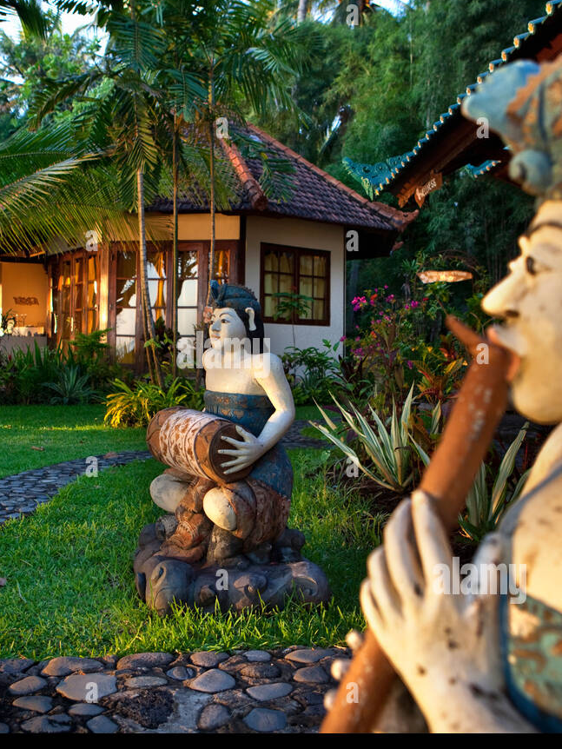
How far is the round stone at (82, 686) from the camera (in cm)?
268.0
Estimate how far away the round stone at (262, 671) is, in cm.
283.8
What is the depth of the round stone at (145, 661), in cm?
291.6
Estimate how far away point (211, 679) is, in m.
2.747
